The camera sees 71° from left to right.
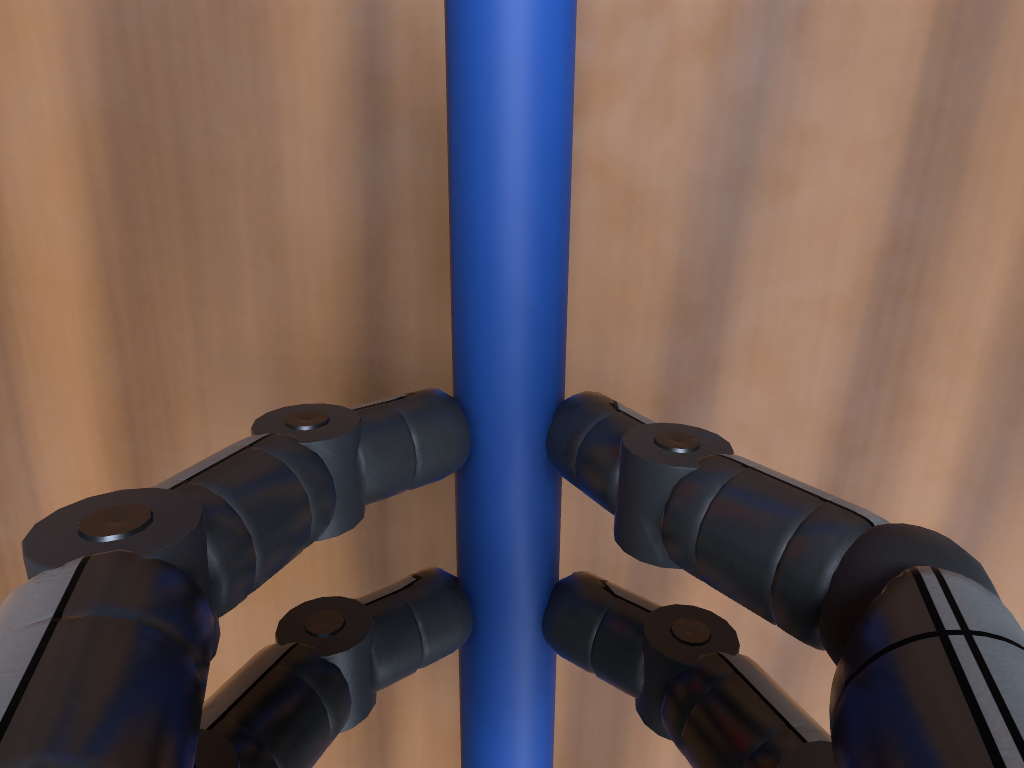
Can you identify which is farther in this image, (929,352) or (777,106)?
(929,352)

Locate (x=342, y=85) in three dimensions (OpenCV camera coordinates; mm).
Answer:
(-42, -74, 178)

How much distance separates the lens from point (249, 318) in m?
0.197

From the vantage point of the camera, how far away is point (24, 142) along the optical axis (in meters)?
0.182

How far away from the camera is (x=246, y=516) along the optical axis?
0.087 m

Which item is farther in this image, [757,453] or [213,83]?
[757,453]

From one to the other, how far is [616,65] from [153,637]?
0.162 meters

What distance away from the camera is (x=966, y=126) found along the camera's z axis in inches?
7.13

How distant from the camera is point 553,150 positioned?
0.351 feet

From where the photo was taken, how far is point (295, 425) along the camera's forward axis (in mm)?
105

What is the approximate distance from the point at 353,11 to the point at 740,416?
148 millimetres

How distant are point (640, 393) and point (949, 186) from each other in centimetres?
9.6

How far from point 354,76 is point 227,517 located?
131 mm

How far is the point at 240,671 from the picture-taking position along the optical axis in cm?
11.1

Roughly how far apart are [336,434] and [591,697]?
0.576ft

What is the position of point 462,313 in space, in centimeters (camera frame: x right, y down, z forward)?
(-0.8, -1.1, 11.6)

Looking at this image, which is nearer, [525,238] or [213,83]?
[525,238]

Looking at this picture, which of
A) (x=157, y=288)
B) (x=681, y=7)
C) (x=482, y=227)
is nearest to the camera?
(x=482, y=227)

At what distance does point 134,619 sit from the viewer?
0.064 meters

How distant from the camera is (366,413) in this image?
0.113 meters

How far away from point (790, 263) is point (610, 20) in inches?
3.07

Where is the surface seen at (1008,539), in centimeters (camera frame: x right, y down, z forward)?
(15.3, 4.8, 22.0)

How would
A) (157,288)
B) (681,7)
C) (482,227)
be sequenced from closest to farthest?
1. (482,227)
2. (681,7)
3. (157,288)
